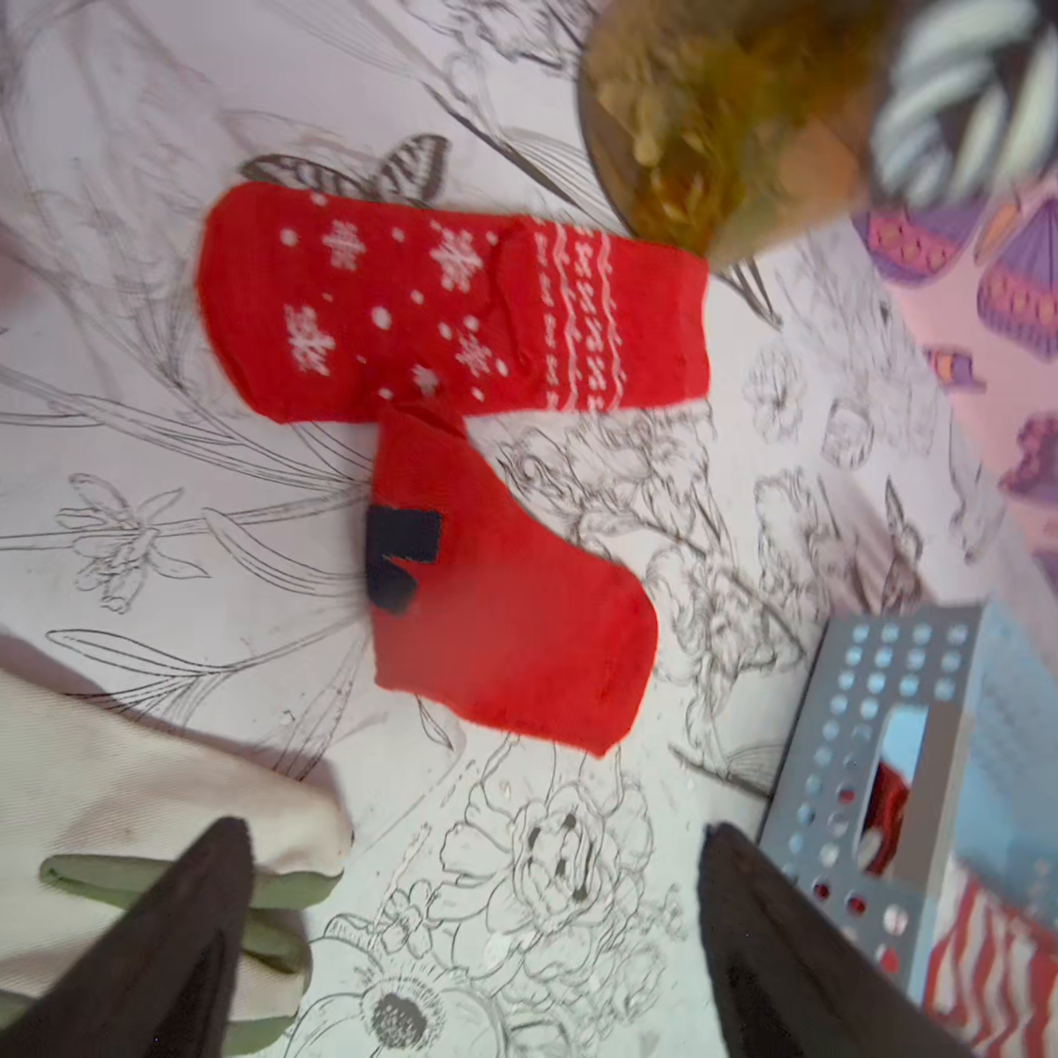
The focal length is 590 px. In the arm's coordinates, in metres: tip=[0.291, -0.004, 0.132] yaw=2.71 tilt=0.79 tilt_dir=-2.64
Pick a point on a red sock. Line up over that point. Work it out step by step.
Red sock: at (361, 302)
Where the gripper would land: (285, 726)
Gap right in the image ≈ 0.020 m
Gap up in the image ≈ 0.143 m
Image right, in the arm's axes = (cos(yaw), sin(yaw)) = (cos(2.71), sin(2.71)) = (-0.908, 0.418)
Image up, in the arm's axes = (-sin(yaw), cos(yaw)) = (-0.418, -0.908)
Move = gap right · image right + gap up · image up = 0.020 · (-0.908, 0.418) + 0.143 · (-0.418, -0.908) = (-0.078, -0.121) m
Target = tip + move = (0.291, -0.004) + (-0.078, -0.121) = (0.213, -0.125) m
Length of the move = √((-0.078)² + (-0.121)²) = 0.144 m
Lined up to begin with (within 0.02 m)? 0.144 ≥ 0.02, so no
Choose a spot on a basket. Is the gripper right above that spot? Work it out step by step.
Basket: at (937, 677)
Where the gripper would land: (285, 726)
Gap right in the image ≈ 0.290 m
Gap up in the image ≈ 0.005 m
Image right, in the arm's axes = (cos(yaw), sin(yaw)) = (cos(2.71), sin(2.71)) = (-0.908, 0.418)
Image up, in the arm's axes = (-sin(yaw), cos(yaw)) = (-0.418, -0.908)
Move = gap right · image right + gap up · image up = 0.290 · (-0.908, 0.418) + 0.005 · (-0.418, -0.908) = (-0.265, 0.117) m
Target = tip + move = (0.291, -0.004) + (-0.265, 0.117) = (0.026, 0.113) m
Length of the move = √((-0.265)² + 0.117²) = 0.290 m
Lined up (within 0.02 m)? 0.290 ≥ 0.02, so no
